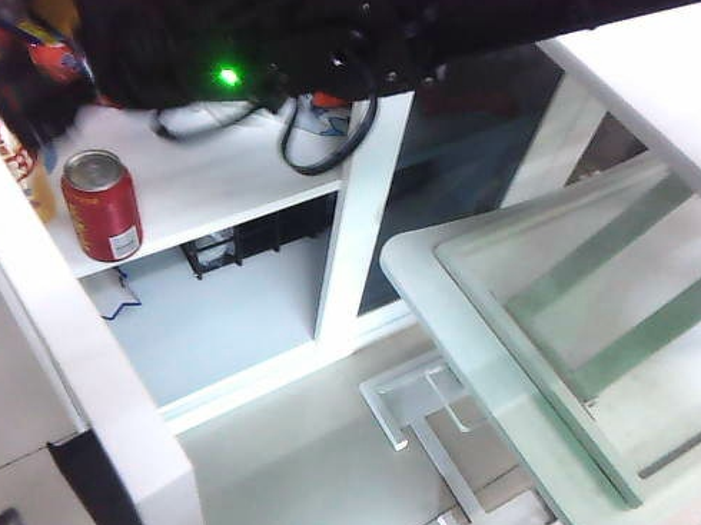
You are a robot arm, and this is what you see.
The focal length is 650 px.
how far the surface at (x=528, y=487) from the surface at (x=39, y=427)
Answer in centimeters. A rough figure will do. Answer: About 84cm, straight-line.
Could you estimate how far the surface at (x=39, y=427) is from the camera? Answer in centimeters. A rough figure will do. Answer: It's 108cm away.
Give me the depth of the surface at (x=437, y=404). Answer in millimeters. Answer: 1196mm, roughly.
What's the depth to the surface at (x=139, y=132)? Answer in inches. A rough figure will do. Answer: It's roughly 32in from the lens.
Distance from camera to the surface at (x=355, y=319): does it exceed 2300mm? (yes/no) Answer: No.
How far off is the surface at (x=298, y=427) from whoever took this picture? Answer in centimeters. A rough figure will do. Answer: About 115cm.
